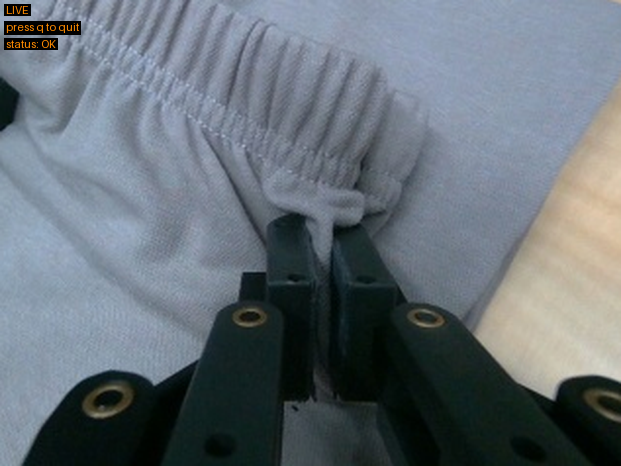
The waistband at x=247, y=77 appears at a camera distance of 3.8 in.
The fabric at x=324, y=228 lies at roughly 3.7 in from the camera.
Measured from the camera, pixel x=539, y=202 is 4.4 in away.
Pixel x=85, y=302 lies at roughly 3.7 in from the camera.
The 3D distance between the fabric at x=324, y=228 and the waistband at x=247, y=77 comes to 1.5 in.
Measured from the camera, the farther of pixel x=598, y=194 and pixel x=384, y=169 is pixel x=598, y=194.
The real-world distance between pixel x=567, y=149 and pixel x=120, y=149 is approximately 4.6 in.
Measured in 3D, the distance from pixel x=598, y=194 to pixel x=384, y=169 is 2.6 in.
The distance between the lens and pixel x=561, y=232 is 4.8 in.
